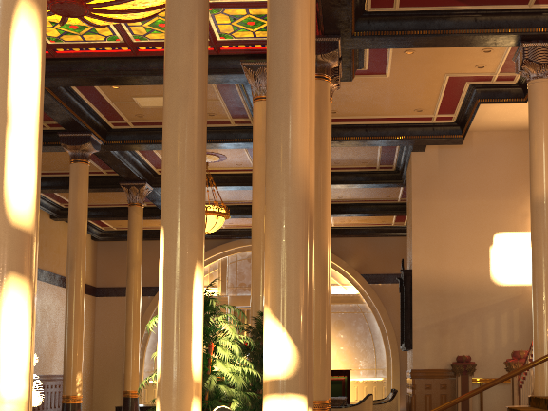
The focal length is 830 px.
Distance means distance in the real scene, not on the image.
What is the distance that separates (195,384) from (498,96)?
9700 millimetres

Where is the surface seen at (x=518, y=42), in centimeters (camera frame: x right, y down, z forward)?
(342, -229, 1171)

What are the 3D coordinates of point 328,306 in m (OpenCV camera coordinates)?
(0.76, 1.37, 11.12)

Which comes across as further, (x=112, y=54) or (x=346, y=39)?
(x=112, y=54)

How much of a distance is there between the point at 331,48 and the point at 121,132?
6.73 m

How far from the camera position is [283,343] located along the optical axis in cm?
622

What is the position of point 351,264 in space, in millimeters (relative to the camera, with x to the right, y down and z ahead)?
(2738, 2030, 28279)

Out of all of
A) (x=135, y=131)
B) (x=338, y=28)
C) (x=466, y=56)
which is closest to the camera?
(x=338, y=28)

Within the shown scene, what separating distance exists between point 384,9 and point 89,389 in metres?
20.2

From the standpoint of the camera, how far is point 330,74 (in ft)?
38.7

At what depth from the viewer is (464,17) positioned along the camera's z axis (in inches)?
453

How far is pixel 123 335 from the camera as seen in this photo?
28600 millimetres

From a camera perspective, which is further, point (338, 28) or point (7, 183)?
point (338, 28)

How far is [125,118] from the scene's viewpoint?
16366mm

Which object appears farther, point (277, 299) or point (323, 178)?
point (323, 178)

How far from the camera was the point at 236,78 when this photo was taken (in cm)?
1330

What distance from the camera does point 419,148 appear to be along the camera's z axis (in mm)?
17136

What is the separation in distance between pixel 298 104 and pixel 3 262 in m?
3.89

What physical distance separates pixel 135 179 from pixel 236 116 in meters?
4.75

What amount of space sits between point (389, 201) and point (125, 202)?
7557 millimetres

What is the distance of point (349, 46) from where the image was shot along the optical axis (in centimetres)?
1197

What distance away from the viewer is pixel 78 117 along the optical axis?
51.1 feet

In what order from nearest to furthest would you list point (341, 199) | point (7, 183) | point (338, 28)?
point (7, 183) < point (338, 28) < point (341, 199)
